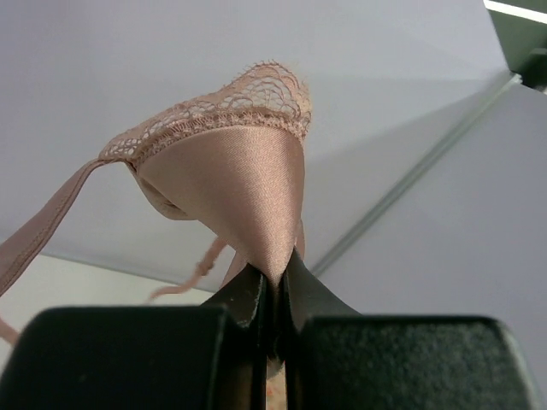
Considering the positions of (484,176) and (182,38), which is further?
(484,176)

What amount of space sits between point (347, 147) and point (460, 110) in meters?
0.332

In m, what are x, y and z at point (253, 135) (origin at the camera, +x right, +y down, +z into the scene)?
(-0.009, -0.026, 0.122)

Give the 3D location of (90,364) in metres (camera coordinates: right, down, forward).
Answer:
(-0.018, 0.015, 0.032)

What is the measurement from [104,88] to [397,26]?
0.525m

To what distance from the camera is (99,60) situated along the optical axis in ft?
1.569

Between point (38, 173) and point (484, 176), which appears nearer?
point (38, 173)

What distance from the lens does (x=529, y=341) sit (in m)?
0.646

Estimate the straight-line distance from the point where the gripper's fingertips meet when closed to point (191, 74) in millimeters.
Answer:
480

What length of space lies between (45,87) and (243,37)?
30.1 centimetres

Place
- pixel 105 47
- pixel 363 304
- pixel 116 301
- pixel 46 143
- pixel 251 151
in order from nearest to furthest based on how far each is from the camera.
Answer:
pixel 251 151
pixel 105 47
pixel 46 143
pixel 116 301
pixel 363 304

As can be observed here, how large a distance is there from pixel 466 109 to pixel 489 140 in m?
0.101

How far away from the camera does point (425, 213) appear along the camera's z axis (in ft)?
2.830

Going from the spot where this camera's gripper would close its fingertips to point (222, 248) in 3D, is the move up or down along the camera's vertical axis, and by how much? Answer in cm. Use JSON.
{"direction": "down", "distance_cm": 8.7}

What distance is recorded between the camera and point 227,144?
0.120 meters

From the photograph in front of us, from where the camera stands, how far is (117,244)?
2.304ft

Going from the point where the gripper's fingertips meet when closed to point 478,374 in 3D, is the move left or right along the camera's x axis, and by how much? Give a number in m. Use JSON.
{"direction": "right", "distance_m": 0.020}

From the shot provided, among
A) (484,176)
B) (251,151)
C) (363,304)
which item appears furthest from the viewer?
(363,304)

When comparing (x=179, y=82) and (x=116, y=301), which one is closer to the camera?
(x=179, y=82)

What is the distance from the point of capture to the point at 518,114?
2.606 feet

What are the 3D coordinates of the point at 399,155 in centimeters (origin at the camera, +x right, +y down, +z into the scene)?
(31.6, -13.2, 86.9)

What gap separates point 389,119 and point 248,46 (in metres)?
0.381

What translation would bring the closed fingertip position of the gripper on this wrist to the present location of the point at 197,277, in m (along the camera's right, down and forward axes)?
(-0.206, 0.164, 0.716)

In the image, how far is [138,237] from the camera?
712 millimetres

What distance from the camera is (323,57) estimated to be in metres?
0.607

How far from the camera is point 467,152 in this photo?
843 millimetres

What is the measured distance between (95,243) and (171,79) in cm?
37.3
